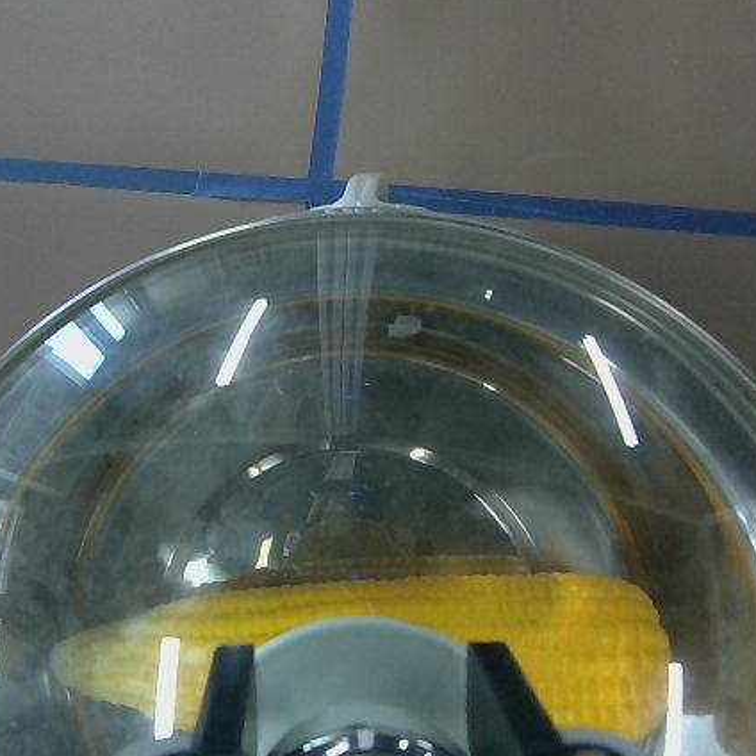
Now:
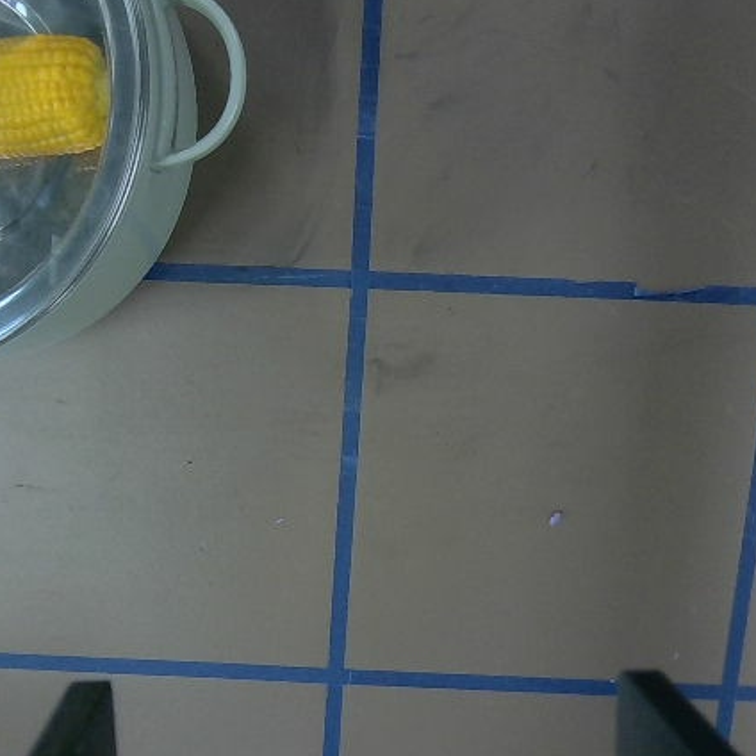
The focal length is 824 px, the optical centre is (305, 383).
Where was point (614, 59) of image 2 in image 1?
out of view
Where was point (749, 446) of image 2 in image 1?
out of view
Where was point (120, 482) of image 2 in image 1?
out of view
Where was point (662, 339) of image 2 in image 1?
out of view
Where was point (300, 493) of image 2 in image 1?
out of view
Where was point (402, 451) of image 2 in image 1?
out of view
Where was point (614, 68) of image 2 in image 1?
out of view
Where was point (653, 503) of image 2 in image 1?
out of view
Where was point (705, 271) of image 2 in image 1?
out of view
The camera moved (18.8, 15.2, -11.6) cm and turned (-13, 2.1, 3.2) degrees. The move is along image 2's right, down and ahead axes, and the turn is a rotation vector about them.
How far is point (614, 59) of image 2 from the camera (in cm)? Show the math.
Match in image 1: out of view, so can't triangulate
Depth ≈ 43.6 cm
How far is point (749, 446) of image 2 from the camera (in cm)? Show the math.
Match in image 1: out of view, so can't triangulate
Depth ≈ 46.9 cm
